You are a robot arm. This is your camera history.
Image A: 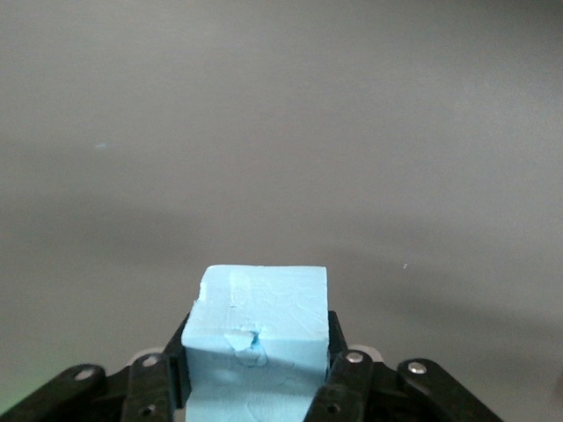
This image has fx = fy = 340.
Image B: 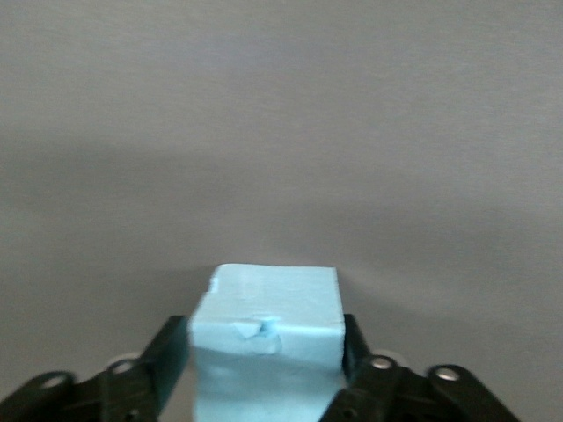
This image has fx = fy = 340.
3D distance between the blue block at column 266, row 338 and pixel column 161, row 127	112mm
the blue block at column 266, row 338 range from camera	130mm
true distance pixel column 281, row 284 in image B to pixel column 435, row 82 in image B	118mm
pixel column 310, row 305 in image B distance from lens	145mm
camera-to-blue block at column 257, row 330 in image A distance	122mm
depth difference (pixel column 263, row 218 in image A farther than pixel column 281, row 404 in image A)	298mm
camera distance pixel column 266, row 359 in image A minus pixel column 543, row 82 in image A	-248mm
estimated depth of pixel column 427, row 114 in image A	384mm
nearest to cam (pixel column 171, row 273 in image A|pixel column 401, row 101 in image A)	pixel column 401, row 101 in image A
